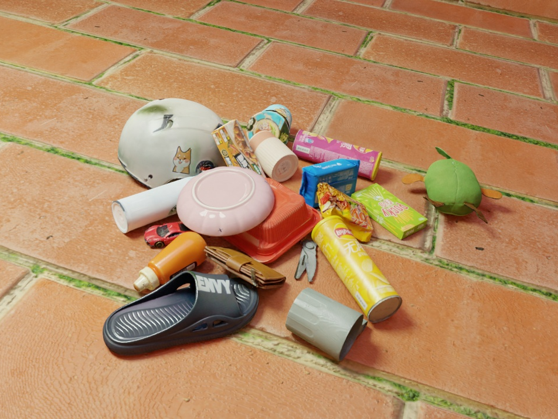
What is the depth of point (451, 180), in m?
1.193
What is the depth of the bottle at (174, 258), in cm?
96.6
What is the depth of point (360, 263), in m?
0.957
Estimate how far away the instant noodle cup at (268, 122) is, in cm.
137.3
